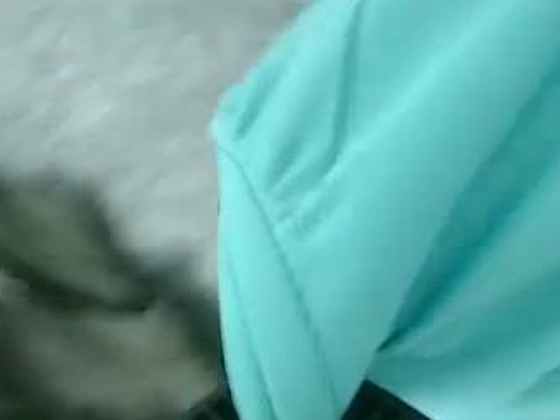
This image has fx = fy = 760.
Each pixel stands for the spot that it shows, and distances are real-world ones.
| dist point (150, 387) to point (144, 118) | 3 in |
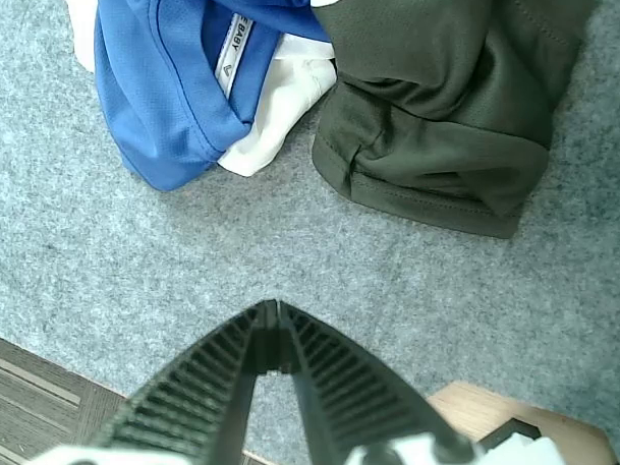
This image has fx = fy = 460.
| dist point (395, 164) to point (603, 389) | 6 in |
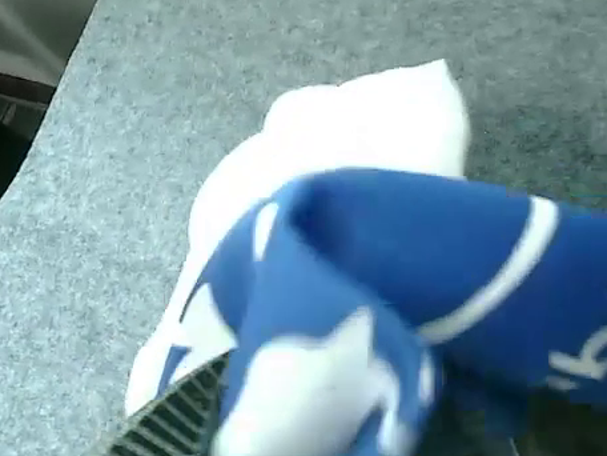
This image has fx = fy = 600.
| dist point (105, 243) to point (289, 0) | 7 in |
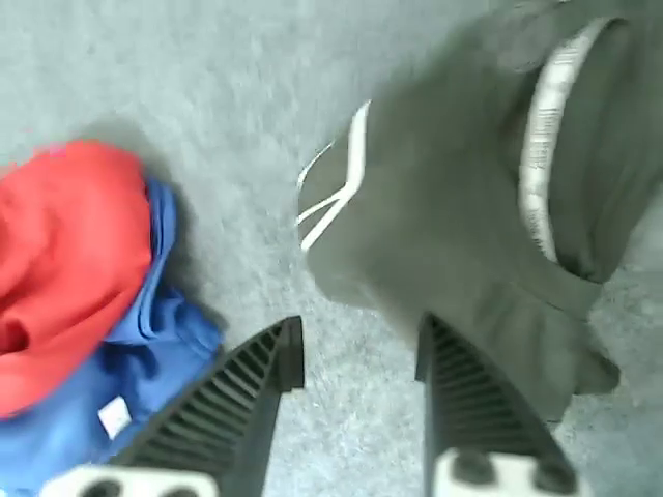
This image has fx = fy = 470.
| dist the blue shirt @ (135, 383) to the red shirt @ (61, 260) | 3 in |
